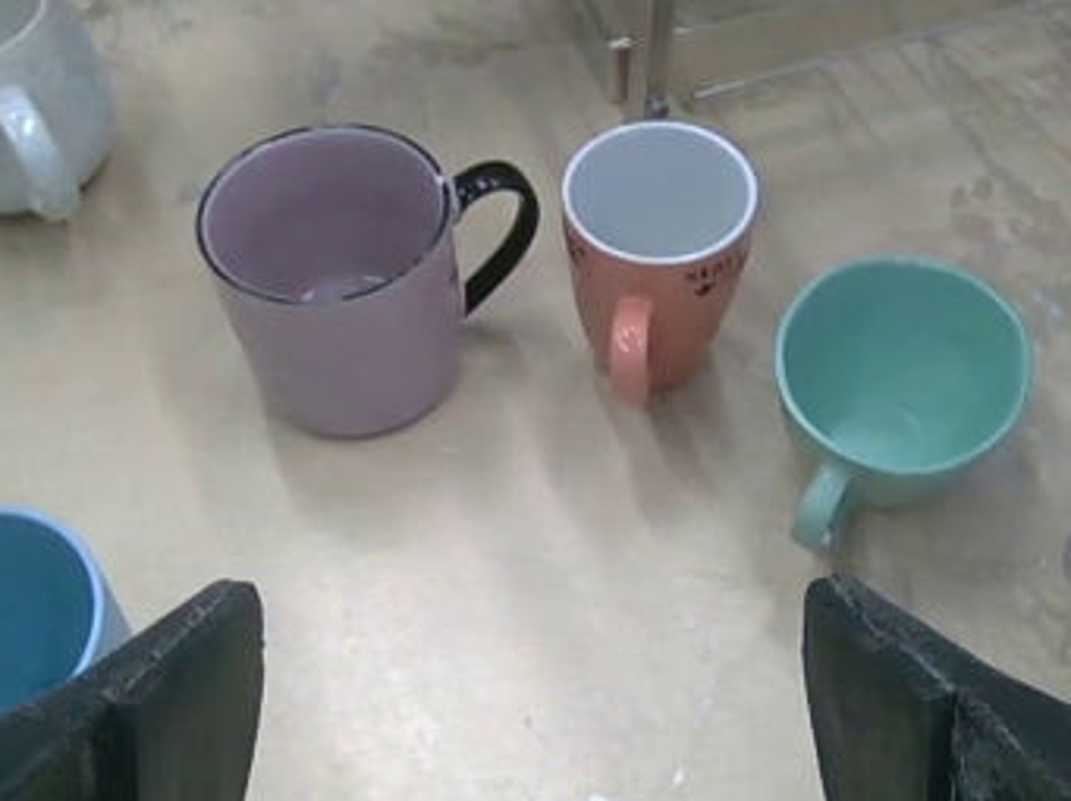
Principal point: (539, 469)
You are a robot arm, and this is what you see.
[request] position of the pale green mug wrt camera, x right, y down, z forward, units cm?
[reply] 13.7, -3.9, 46.1
